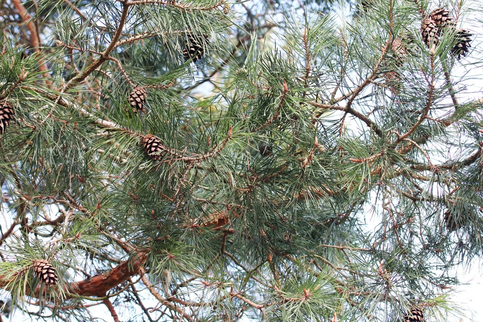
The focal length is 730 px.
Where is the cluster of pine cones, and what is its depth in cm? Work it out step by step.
Pixel: (442, 25)
Opposite edges: (424, 17), (469, 49)
Size in the image = √((469 - 424)² + (49 - 17)²) = 55 px
Actual size ≈ 8.5 cm
Distance from the camera = focal length × actual size / size in the image = 730 × 8.5 / 55 = 112.8 cm
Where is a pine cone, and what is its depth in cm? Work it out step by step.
Pixel: (461, 43)
Opposite edges: (458, 59), (465, 29)
Size in the image = √((465 - 458)² + (59 - 29)²) = 31 px
Actual size ≈ 4.8 cm
Distance from the camera = focal length × actual size / size in the image = 730 × 4.8 / 31 = 113.0 cm
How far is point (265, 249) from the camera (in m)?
1.27
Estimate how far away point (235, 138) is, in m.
1.03
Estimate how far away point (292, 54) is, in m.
1.16
